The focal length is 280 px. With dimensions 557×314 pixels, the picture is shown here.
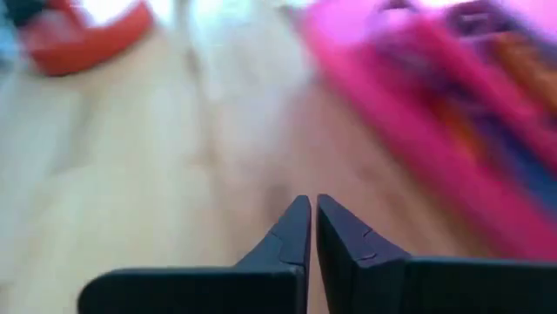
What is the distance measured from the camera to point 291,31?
0.276 meters

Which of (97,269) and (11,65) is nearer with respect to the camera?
(97,269)

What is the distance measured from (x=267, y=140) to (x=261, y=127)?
0.047 ft

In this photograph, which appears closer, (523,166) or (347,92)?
(523,166)

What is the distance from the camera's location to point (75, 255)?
0.160m

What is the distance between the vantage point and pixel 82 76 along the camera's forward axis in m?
0.304

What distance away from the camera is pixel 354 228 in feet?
0.244

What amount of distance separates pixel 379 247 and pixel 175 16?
0.393 m

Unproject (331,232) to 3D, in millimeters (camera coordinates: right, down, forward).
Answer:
(13, 20, 75)

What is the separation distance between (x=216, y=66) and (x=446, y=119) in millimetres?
197

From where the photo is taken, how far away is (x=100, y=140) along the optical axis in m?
0.225

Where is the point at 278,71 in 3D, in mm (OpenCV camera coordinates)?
(-3, -72, 236)

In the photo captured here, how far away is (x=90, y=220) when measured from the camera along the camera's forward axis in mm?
175

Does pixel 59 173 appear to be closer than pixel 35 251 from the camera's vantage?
No

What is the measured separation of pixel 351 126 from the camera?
182mm

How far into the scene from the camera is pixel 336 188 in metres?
0.155

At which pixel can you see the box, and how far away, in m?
[452, 104], 0.158 m

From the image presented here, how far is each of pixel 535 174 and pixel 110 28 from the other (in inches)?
14.97
